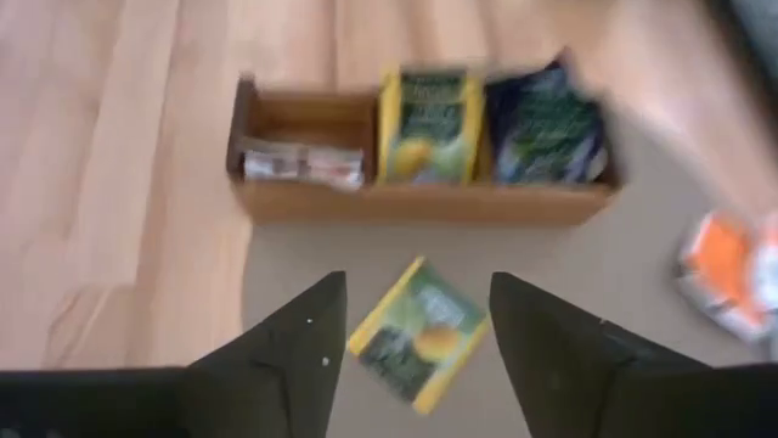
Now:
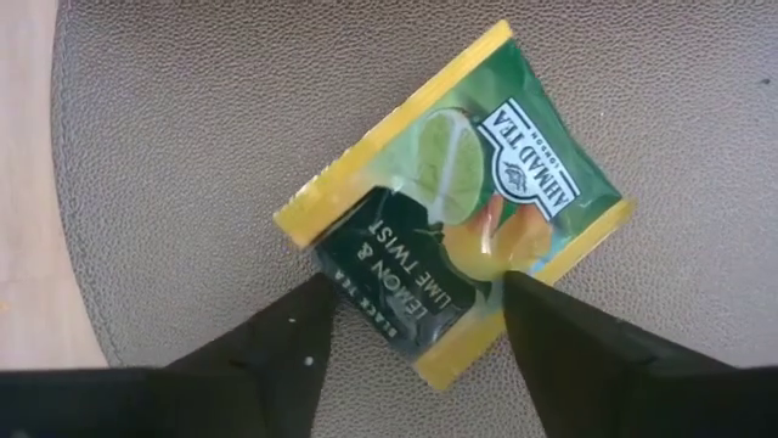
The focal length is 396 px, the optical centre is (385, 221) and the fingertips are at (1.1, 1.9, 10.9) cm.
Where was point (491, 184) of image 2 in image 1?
[427, 318]
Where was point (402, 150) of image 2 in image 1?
[394, 312]
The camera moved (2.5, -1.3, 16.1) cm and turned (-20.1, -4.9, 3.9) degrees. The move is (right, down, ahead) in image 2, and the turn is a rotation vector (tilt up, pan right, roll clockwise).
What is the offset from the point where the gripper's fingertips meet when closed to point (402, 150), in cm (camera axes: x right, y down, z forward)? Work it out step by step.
In image 1: (394, 312)
Lens distortion: small
Corrected for the turn = (394, 312) rotated by (20.1, 4.9, -3.9) degrees = (429, 169)
Parallax in x = 429 - 402 = 27 px
Pixels from centre = 429 - 385 = 44 px
Depth = (focal length · move right - pixels from centre · move ahead) / parallax = (396 · 2.5 - 44 · 16.1) / 27 = (990 - 708.4) / 27 = 281.6 / 27 = 10.4 cm
Right of the camera = (x - centre x) · depth / focal length = (402 - 385) · 10.4 / 396 = 0.4 cm
Down from the camera = (y - centre y) · depth / focal length = (150 - 221) · 10.4 / 396 = -1.9 cm
From the fingertips = (right, down, depth) - fingertips = (0.4, -1.9, 10.4) - (1.1, 1.9, 10.9) = (-0.7, -3.8, -0.5) cm
Would the fingertips close on that exact spot? no
